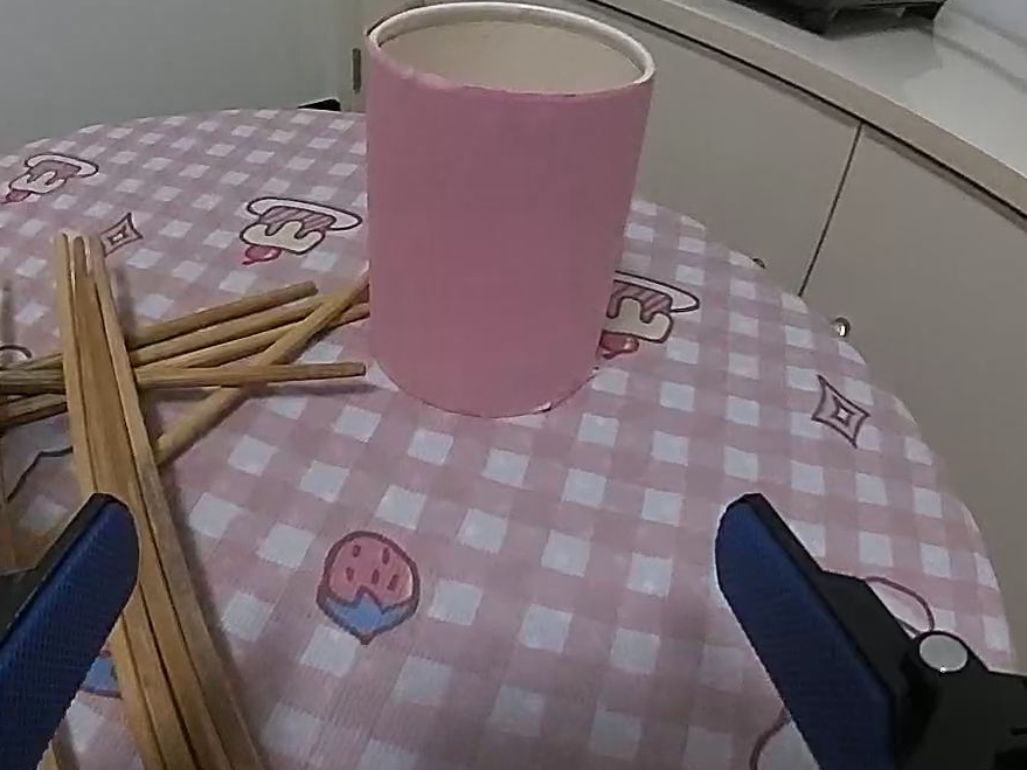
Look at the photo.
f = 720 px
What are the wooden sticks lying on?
A patterned tablecloth

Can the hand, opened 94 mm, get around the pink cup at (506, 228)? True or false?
true

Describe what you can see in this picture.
A pink cylindrical container and some wooden chopsticks are on a table with a pink and white checked cloth, with two blue-padded gripper fingers in the foreground.

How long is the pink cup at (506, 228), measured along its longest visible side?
131 mm

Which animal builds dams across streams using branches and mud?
The beaver

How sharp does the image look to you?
Somewhat soft and grainy

